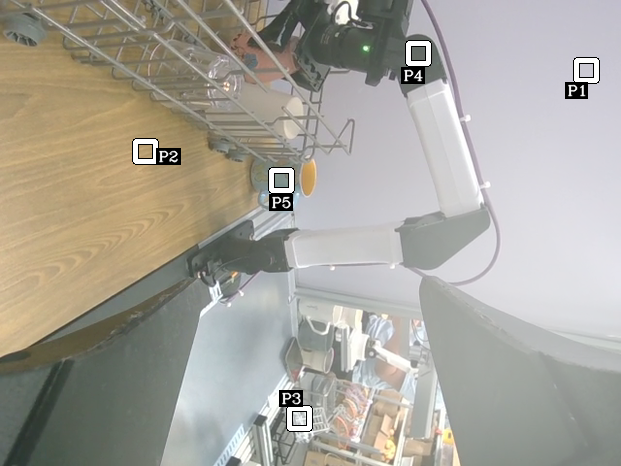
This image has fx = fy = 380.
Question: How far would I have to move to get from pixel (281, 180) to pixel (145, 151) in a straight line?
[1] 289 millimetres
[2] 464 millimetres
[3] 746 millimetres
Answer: 1

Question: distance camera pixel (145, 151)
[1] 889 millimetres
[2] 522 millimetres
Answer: 2

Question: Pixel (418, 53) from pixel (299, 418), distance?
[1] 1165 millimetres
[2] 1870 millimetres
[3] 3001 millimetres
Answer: 3

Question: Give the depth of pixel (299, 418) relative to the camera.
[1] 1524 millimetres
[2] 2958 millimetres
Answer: 2

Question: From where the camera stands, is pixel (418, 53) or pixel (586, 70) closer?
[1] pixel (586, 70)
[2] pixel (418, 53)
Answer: 2

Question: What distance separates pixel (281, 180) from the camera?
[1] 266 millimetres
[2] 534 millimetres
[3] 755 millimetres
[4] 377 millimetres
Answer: 3

